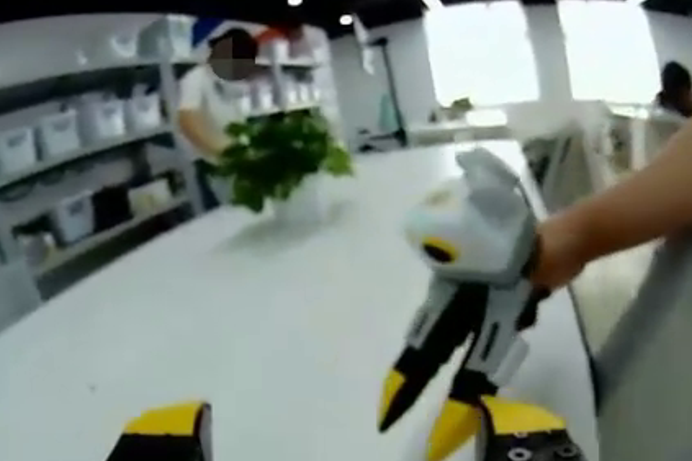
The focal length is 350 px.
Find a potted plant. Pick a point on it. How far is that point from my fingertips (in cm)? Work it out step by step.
Where the fingertips would meet: pixel (344, 405), depth ~ 11.6 cm
Potted plant: pixel (278, 154), depth ~ 78.1 cm
Forward = object depth - fingertip depth = 78.1 - 11.6 = 66.5 cm
Right of the fingertips ~ -13.3 cm
Down from the fingertips ~ -26.2 cm
Total distance = sqrt(forward**2 + right**2 + down**2) = sqrt(66.5**2 + (-13.3)**2 + (-26.2)**2) = 72.7 cm
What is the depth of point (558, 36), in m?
3.545
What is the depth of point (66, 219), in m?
1.719
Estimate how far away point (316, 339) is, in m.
0.426
